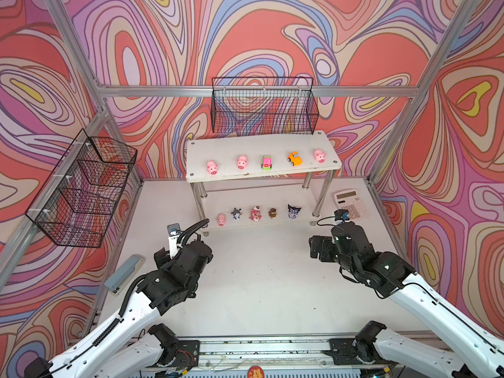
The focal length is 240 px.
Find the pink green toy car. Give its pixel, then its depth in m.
(266, 165), 0.749 m
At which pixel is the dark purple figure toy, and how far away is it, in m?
(293, 211), 0.962 m
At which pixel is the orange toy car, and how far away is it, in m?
(296, 161), 0.775 m
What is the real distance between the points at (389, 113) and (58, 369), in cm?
126.1
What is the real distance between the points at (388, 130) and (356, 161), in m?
0.188
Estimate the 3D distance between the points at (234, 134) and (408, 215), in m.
0.803
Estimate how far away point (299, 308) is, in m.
0.843
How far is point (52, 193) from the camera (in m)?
0.667
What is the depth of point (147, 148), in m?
1.130
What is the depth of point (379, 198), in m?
1.217
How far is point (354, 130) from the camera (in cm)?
106.6
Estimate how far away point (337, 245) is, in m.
0.580
